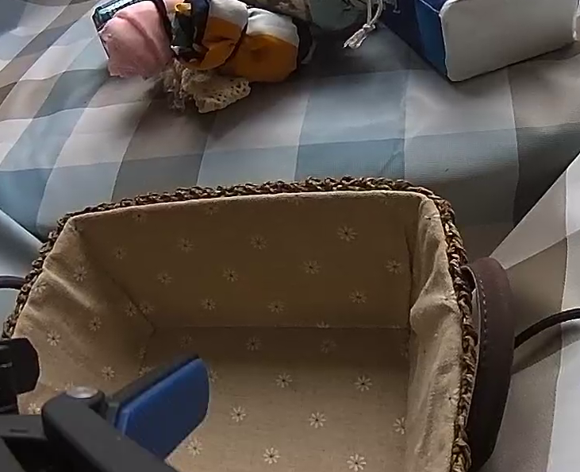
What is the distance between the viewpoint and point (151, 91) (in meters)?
0.441

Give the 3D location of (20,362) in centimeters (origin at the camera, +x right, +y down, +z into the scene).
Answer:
(-7.7, 3.5, 15.3)

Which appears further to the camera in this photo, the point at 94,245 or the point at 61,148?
the point at 61,148

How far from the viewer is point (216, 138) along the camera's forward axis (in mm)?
379

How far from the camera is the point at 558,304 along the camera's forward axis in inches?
9.33

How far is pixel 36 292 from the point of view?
321 mm

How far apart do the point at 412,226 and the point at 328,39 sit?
0.193 m

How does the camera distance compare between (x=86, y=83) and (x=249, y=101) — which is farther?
(x=86, y=83)

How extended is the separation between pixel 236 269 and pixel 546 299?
0.176 m

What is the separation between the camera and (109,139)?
1.358 feet

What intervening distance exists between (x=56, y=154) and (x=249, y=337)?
203 mm

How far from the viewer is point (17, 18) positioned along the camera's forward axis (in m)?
0.679

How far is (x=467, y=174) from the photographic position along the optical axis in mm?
316

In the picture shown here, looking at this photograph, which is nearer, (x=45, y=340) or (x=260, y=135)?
(x=45, y=340)

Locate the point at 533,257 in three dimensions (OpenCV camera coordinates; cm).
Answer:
(11.8, 1.1, 27.2)

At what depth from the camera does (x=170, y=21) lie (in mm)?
394

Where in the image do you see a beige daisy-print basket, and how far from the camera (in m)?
(261, 247), 0.331 m

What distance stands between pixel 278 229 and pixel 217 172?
0.068 metres
